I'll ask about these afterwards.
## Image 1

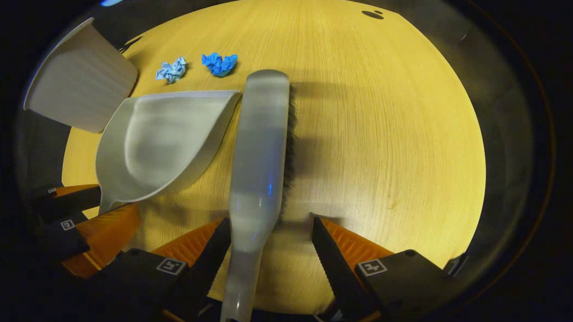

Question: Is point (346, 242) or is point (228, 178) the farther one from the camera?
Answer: point (228, 178)

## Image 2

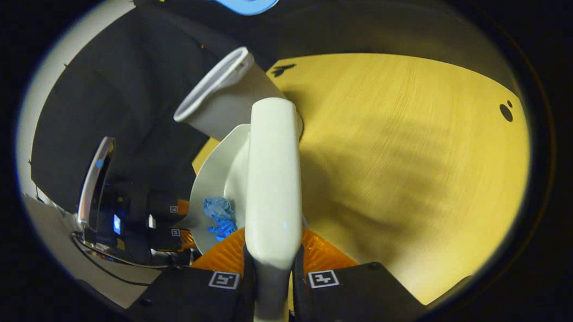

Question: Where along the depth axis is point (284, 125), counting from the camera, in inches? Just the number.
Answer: 4.8

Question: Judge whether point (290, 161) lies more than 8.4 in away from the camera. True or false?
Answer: False.

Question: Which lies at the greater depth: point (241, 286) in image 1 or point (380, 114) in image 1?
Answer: point (380, 114) in image 1

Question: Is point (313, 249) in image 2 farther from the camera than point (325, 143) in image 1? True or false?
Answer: False.

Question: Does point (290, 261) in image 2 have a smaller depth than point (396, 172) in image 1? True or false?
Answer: True.

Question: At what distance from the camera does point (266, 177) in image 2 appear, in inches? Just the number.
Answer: 4.2

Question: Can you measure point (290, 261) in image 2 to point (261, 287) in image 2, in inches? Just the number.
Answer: 1.3

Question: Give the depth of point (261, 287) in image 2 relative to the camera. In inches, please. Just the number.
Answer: 3.1

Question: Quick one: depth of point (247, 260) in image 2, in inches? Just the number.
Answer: 3.2

